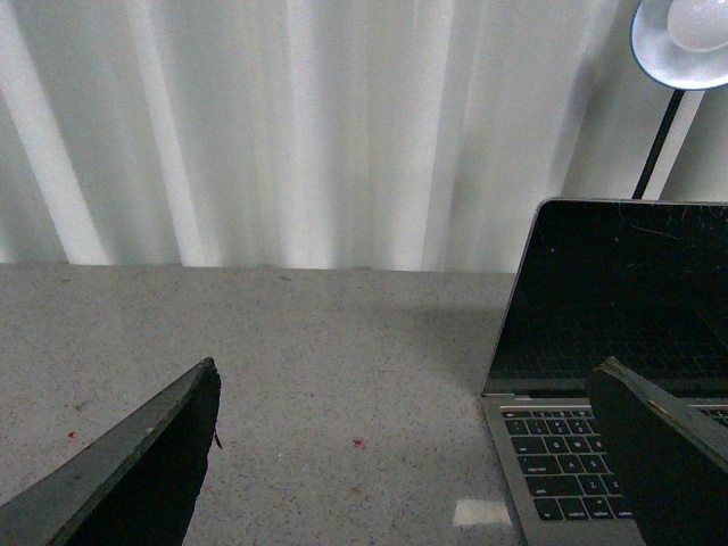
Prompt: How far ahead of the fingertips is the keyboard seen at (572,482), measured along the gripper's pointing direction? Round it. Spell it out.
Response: Fifteen centimetres.

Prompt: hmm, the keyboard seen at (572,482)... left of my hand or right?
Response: Right.

